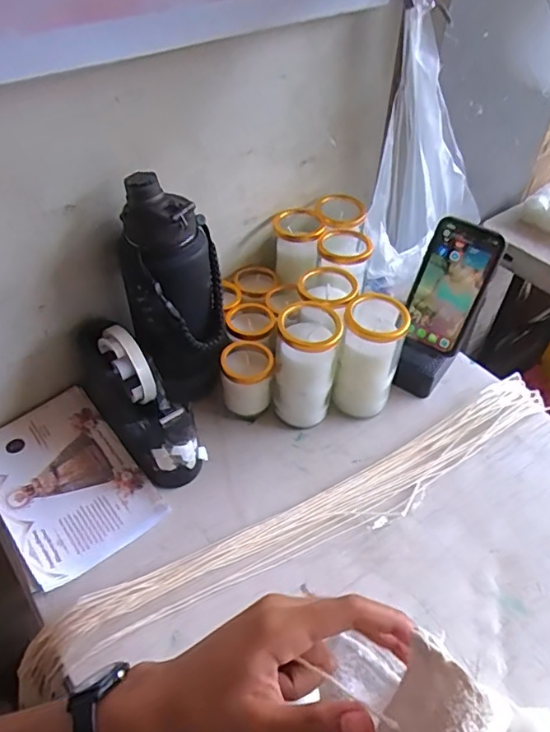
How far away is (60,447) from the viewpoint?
0.607 meters

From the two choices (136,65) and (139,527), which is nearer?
(136,65)

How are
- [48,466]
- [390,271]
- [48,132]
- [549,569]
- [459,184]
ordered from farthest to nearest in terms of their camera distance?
[459,184] > [390,271] > [48,466] > [549,569] > [48,132]

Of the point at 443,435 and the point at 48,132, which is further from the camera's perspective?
the point at 443,435

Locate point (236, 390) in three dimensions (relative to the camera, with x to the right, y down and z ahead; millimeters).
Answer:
(-43, 28, 604)

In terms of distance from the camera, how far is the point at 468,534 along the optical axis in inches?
21.74

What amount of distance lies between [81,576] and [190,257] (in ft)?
1.069

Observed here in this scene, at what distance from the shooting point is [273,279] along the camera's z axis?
0.744 metres

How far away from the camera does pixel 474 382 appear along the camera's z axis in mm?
690

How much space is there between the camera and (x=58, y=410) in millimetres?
641

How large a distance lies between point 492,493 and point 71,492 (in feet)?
1.501

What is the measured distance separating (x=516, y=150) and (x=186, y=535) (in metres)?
0.857

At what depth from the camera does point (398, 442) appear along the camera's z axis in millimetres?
625

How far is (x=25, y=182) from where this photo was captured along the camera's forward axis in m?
0.489

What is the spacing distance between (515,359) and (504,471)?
63.9 cm

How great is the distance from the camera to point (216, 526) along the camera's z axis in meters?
0.553

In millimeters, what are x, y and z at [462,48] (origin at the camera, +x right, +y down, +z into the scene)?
(241, -408, 684)

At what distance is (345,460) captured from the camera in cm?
60.9

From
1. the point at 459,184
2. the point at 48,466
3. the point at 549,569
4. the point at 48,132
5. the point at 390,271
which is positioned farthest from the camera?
the point at 459,184

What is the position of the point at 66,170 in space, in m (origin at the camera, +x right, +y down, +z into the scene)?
(-0.199, -0.186, 0.506)

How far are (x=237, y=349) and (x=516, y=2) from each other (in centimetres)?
58.7

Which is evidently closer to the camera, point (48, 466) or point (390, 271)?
point (48, 466)

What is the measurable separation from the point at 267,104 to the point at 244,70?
57 mm
